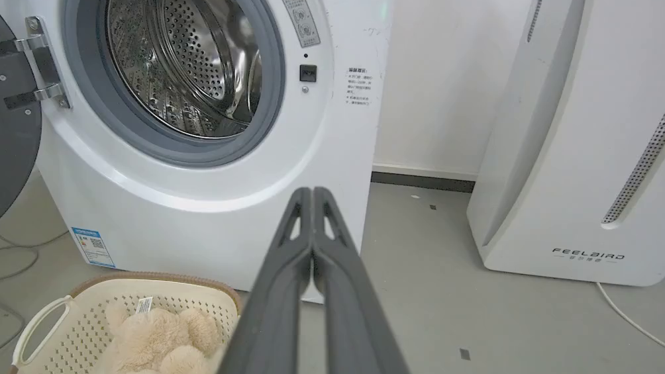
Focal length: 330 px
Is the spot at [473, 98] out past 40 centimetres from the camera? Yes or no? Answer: Yes.
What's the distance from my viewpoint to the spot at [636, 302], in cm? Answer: 73.5 centimetres.
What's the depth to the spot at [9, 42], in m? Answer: 0.395 metres.
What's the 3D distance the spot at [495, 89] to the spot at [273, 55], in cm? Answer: 68.1 centimetres.
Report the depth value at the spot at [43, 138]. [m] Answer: 0.512 metres.
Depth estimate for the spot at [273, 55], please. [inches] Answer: 16.3 inches.
